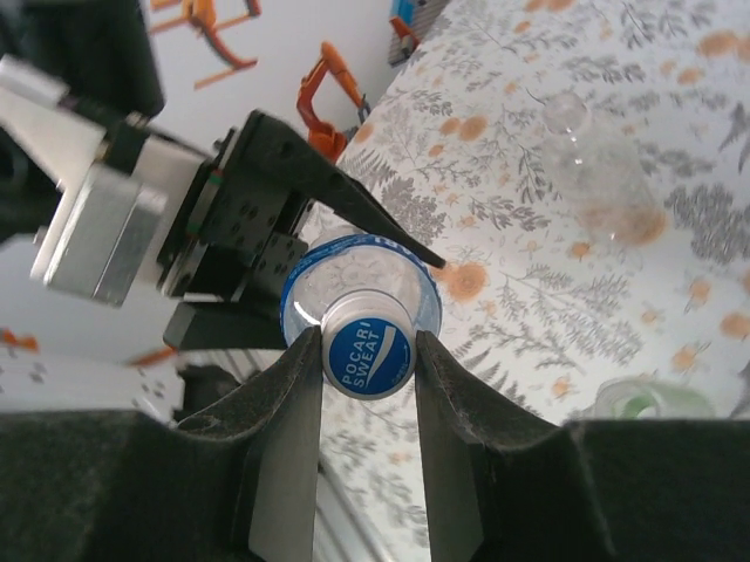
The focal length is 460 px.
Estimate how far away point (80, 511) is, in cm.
3.0
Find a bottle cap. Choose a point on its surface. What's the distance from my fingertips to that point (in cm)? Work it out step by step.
Where the fingertips would meet: pixel (371, 338), depth ≈ 14.9 cm
Bottle cap: pixel (368, 330), depth ≈ 13.4 cm
Ahead = object depth − fingertip depth = 13.4 − 14.9 = -1.5 cm
Right of the fingertips ≈ -0.1 cm
Down from the fingertips ≈ -0.4 cm
Total distance = √(ahead² + right² + down²) = √((-1.5)² + (-0.1)² + (-0.4)²) = 1.6 cm
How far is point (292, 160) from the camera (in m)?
0.198
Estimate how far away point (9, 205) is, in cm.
22.9
